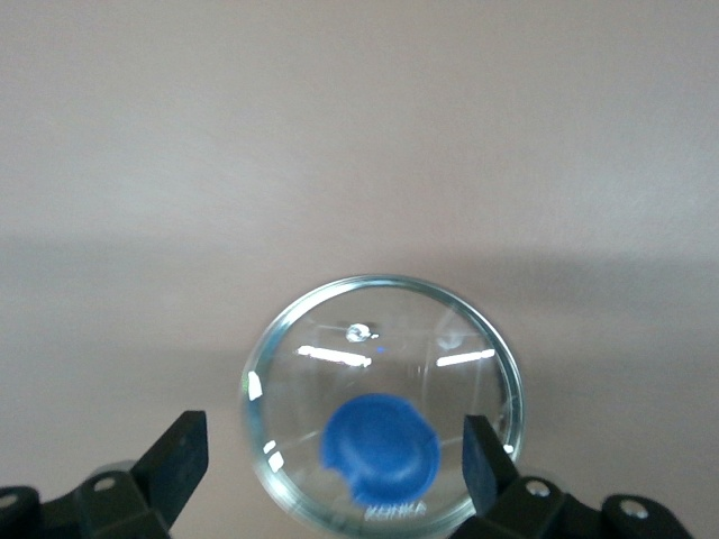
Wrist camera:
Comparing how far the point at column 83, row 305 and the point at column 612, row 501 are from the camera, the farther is the point at column 83, row 305.
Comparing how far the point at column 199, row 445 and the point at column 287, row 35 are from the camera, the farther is the point at column 287, row 35.
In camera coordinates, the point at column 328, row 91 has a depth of 25.9 cm.
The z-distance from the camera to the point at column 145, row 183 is 27.0 cm.
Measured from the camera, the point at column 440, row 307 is 26.6 cm away.
